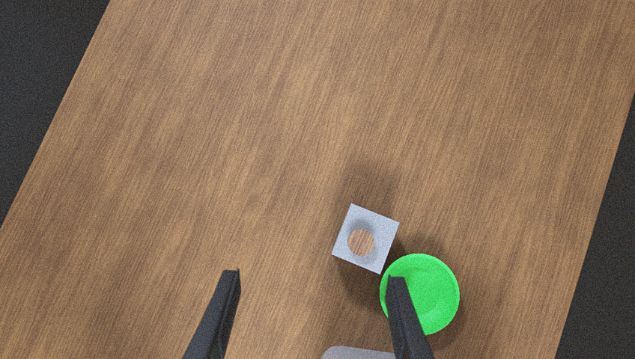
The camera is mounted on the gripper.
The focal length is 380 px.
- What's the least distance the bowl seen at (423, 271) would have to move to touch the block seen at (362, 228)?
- About 0.010 m.
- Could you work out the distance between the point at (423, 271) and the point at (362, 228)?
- About 0.112 m.
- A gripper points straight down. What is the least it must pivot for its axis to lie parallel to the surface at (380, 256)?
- About 90°.
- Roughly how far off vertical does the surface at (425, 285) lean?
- About 90°.
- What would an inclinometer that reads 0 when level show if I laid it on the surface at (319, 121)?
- About 0°.
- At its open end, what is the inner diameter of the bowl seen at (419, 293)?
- About 0.086 m.
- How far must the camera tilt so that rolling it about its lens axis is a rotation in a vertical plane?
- About 82°.
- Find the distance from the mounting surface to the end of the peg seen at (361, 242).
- About 0.011 m.
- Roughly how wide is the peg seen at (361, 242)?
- About 0.029 m.
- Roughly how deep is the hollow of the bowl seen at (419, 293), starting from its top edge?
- About 0.020 m.
